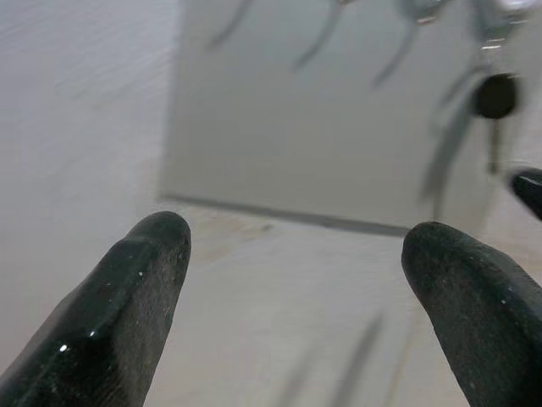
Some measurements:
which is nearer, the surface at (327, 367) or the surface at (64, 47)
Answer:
Comparing the surface at (327, 367) with the surface at (64, 47), the nearer to the camera is the surface at (64, 47).
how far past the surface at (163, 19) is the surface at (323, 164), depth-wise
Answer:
The front-to-back separation from the surface at (163, 19) back to the surface at (323, 164) is 1.9 in.
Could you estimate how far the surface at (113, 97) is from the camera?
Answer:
The camera sees the surface at (113, 97) at a depth of 9.3 in.
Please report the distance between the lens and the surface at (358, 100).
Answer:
From where the picture was taken, the surface at (358, 100) is about 10.3 in away.
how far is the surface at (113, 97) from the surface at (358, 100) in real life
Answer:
The direct distance between the surface at (358, 100) and the surface at (113, 97) works out to 7.0 in.
